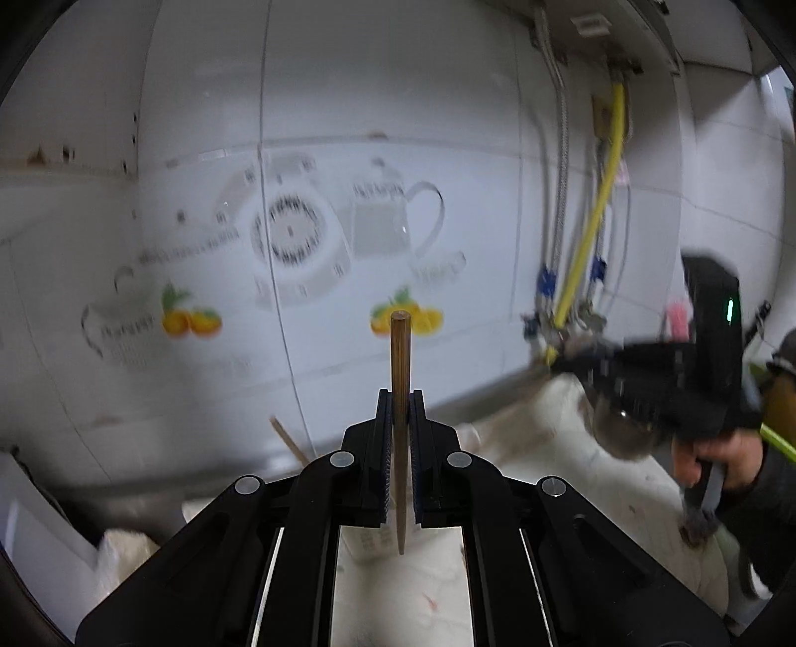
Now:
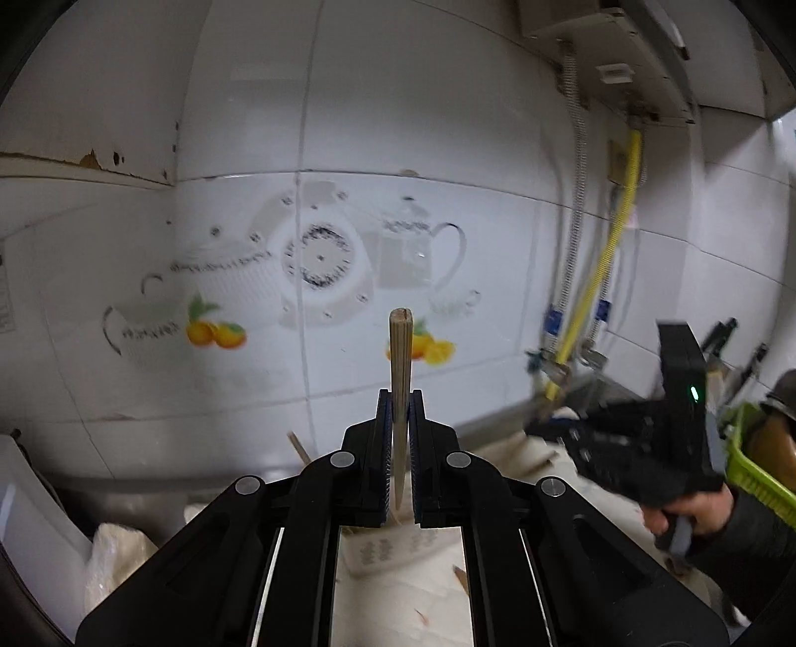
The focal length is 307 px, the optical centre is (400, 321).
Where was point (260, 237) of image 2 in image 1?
[227, 218]
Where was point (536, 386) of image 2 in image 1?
[534, 352]
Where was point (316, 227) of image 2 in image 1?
[283, 201]
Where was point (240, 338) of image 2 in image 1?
[216, 324]
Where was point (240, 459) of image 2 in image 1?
[230, 450]
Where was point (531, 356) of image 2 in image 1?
[527, 322]
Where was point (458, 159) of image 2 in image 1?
[430, 118]
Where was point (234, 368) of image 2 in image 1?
[214, 356]
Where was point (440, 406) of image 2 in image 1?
[433, 379]
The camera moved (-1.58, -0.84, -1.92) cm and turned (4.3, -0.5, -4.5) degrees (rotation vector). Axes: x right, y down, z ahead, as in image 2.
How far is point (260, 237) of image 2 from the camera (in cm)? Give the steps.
In image 1: (227, 218)
Lens distortion: too large to triangulate
Depth ≈ 25.9 cm
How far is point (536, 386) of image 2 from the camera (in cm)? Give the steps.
In image 1: (534, 352)
Lens distortion: too large to triangulate
Depth ≈ 54.2 cm
